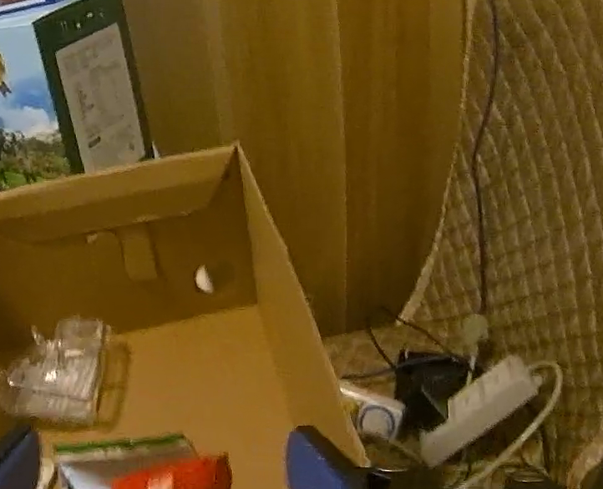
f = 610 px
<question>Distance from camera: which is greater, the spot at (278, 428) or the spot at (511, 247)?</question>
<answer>the spot at (511, 247)</answer>
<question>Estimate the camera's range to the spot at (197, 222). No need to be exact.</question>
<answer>approximately 41cm</answer>
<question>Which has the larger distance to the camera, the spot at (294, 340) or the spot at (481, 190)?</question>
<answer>the spot at (481, 190)</answer>
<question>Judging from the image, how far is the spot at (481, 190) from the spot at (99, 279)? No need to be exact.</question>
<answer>approximately 52cm</answer>
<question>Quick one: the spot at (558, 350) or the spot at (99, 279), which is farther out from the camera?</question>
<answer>the spot at (558, 350)</answer>
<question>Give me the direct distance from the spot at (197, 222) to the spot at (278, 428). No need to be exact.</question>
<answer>approximately 14cm</answer>
